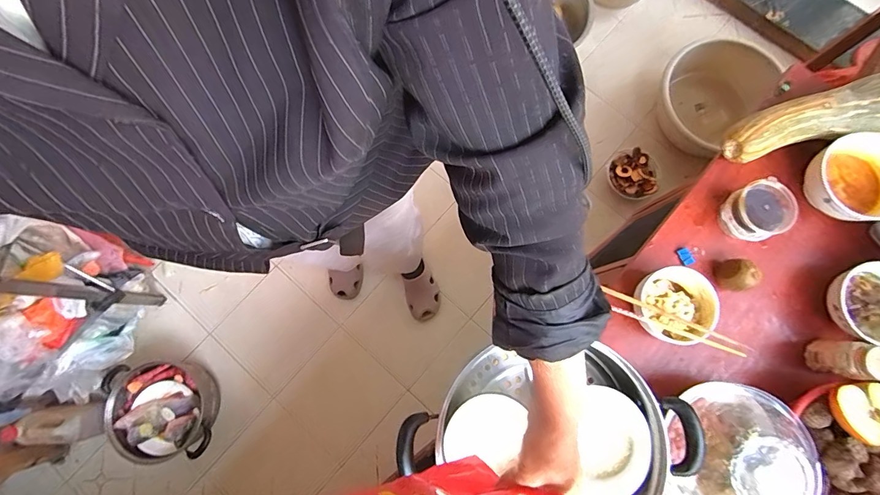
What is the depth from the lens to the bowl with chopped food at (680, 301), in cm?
59.1
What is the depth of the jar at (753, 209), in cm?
60.6
